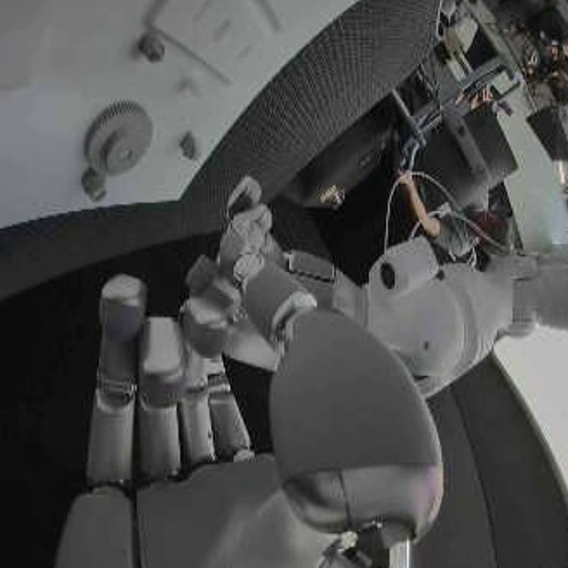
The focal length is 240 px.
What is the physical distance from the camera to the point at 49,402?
29.6 centimetres

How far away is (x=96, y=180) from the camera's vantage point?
15.7 centimetres

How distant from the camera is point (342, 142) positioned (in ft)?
4.188

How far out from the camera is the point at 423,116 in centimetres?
91.6

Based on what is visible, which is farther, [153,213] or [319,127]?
[319,127]

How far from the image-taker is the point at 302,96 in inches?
12.83

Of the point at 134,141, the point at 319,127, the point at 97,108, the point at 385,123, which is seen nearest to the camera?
the point at 97,108

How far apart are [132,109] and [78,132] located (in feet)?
0.149

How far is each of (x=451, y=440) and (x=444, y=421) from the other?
16.4 centimetres

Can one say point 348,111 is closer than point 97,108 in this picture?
No

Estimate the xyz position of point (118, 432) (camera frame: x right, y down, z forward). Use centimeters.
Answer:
(-6.5, 4.6, 6.9)

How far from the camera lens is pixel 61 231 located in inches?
6.85

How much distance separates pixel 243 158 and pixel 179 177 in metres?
0.131

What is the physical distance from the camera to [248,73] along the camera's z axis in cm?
21.3

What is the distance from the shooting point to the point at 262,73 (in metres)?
0.228

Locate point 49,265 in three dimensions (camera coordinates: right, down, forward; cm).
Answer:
(-27.4, -2.9, 18.8)

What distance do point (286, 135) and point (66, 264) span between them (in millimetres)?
395
